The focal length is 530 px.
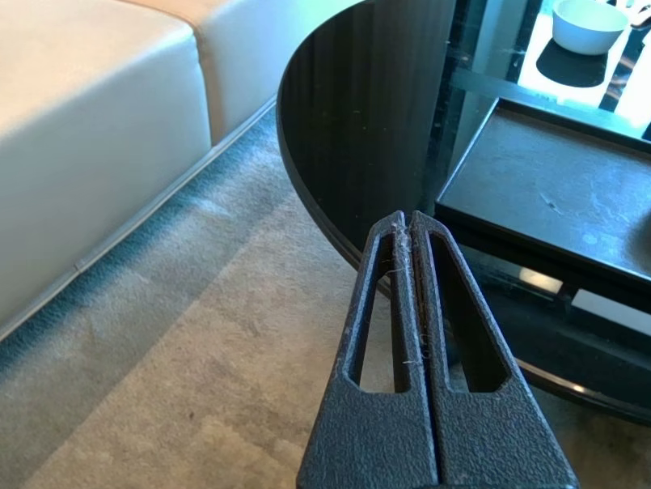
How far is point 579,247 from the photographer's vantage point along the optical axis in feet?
1.683

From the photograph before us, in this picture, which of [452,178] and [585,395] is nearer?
[585,395]

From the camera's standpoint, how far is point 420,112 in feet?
2.252

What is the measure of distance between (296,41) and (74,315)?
2.504 feet

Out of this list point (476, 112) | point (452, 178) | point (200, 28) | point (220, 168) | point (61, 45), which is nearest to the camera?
point (452, 178)

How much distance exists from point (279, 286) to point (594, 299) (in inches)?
26.32

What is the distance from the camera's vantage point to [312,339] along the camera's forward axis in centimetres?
96.2

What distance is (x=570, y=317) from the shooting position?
0.458m

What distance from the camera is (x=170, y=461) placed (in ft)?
2.635

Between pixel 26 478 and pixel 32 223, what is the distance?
0.373 meters

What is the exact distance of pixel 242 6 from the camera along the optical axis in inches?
40.49

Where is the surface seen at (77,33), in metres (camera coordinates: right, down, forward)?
(-0.384, -0.326, 0.858)

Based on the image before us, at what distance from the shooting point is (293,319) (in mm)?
992

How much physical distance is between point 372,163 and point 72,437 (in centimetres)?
63.0

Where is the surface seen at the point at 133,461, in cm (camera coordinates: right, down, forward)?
(-28.8, 32.7, 80.5)

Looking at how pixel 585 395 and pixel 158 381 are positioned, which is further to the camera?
pixel 158 381

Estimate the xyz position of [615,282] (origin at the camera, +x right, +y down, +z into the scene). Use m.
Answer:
(0.276, 0.037, 0.484)

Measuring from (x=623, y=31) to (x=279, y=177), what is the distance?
29.89 inches

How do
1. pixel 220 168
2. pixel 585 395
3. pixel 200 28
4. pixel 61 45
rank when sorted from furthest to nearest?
pixel 220 168
pixel 200 28
pixel 61 45
pixel 585 395

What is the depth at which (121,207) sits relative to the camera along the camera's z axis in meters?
0.932

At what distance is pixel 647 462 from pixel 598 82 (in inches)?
23.52

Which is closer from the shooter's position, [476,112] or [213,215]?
[476,112]

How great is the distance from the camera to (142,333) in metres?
0.971
